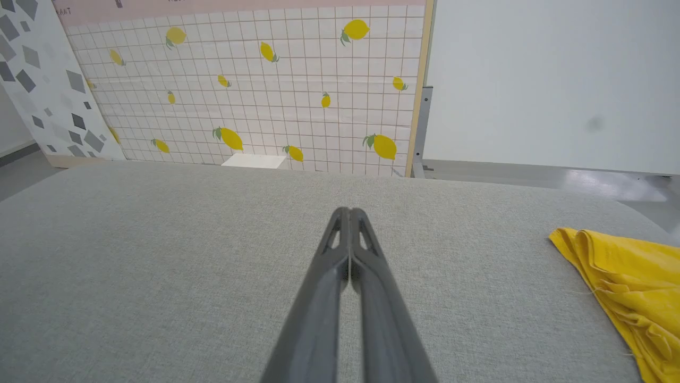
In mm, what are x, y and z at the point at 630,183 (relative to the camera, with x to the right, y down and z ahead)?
(1145, -30, 990)

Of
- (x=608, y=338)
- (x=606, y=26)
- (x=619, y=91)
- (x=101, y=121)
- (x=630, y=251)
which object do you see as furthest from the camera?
(x=101, y=121)

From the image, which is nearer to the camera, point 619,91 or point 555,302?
point 555,302

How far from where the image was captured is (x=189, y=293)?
0.248 m

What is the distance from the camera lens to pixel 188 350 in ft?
0.678

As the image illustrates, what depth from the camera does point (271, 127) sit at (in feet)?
3.175

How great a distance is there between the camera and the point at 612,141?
0.925m

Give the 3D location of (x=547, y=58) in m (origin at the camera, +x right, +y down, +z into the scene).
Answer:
(0.674, -0.430, 0.832)

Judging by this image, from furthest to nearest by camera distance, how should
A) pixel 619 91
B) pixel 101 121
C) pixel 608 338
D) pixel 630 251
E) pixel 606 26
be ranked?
pixel 101 121 → pixel 619 91 → pixel 606 26 → pixel 630 251 → pixel 608 338

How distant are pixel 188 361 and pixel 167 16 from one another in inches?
40.47

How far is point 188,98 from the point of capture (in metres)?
0.965

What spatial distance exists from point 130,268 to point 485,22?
1.065 metres

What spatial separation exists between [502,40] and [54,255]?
115.9 cm

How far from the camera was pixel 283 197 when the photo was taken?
38.4 cm

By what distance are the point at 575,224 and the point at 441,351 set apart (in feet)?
0.893

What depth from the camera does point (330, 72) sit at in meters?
0.827

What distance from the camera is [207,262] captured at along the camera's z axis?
279mm

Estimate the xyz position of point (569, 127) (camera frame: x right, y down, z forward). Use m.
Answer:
(0.831, -0.230, 0.932)

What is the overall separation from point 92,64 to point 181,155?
45.4cm

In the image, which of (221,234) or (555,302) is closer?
(555,302)

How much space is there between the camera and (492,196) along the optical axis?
1.289 ft

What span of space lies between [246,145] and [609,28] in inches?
49.81
